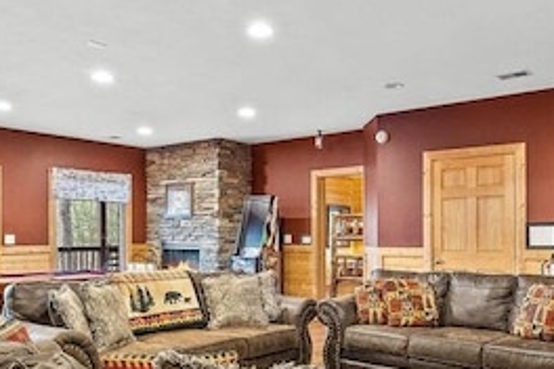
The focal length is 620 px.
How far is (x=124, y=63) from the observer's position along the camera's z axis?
5.19 metres

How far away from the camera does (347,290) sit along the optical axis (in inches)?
355

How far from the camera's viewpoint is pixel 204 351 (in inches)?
158

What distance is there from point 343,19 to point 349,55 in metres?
0.79

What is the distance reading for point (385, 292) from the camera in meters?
4.73

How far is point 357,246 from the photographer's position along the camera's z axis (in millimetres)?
9303

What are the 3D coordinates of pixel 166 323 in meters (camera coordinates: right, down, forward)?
(-0.78, 1.02, 4.48)

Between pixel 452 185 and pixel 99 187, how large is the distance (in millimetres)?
5099

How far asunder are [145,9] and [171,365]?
9.16 ft

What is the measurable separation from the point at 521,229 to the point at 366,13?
9.79 feet

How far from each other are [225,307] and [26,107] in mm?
3563

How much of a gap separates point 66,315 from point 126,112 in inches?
139

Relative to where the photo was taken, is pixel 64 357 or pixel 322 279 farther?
pixel 322 279

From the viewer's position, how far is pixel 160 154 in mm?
9500

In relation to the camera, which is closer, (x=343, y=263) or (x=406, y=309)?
(x=406, y=309)

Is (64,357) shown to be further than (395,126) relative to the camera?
No

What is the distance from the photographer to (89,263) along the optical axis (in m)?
9.12

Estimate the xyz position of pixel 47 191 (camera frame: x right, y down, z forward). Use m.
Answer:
(-2.99, 0.13, 8.44)

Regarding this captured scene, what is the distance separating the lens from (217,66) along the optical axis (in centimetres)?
521

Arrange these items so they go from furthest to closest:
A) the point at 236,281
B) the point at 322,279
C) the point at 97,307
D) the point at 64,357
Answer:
the point at 322,279 > the point at 236,281 > the point at 97,307 > the point at 64,357

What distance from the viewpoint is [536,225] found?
573 centimetres

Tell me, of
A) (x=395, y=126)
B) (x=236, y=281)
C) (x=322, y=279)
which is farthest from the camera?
(x=322, y=279)

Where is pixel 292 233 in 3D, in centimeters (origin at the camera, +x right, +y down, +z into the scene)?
(25, 73, 888)
